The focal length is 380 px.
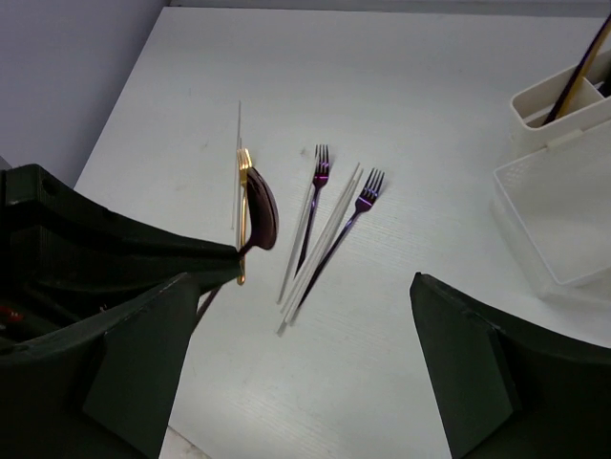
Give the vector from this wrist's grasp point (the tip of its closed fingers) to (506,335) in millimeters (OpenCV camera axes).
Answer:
(45, 3, -67)

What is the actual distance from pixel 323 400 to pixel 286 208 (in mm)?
260

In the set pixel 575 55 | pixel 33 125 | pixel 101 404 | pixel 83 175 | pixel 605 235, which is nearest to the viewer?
pixel 101 404

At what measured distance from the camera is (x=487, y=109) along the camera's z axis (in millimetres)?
478

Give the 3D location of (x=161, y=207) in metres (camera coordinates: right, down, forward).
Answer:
(-0.244, -0.036, 0.652)

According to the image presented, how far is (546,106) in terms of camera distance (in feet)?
1.164

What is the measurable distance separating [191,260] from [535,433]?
173 millimetres

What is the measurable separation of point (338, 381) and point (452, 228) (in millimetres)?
231

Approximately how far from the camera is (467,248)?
1.450 ft

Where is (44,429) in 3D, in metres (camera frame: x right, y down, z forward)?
(-0.045, 0.035, 0.065)

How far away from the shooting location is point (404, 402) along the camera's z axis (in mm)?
421

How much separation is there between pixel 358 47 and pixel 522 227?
1.284ft

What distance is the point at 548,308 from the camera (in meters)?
0.394

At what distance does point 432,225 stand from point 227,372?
336 millimetres

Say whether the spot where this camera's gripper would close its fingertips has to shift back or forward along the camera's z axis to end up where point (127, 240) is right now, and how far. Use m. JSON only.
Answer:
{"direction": "forward", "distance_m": 0.032}

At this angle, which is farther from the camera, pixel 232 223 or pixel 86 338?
pixel 232 223

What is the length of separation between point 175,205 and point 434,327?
585 mm

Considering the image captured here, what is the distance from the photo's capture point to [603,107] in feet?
1.023

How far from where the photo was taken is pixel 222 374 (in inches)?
20.37

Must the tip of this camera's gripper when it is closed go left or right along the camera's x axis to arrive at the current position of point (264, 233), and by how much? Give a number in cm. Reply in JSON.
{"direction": "left", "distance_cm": 2.1}

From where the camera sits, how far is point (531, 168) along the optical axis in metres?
0.376

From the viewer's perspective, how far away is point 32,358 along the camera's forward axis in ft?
0.214

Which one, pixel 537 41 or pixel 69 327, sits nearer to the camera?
pixel 69 327

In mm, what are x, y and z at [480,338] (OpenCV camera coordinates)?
(42, 26, 88)

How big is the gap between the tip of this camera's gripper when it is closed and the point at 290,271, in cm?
37.6

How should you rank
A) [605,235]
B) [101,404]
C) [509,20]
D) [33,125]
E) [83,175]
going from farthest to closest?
[83,175] > [33,125] > [509,20] > [605,235] > [101,404]

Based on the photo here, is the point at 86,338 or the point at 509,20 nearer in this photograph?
the point at 86,338
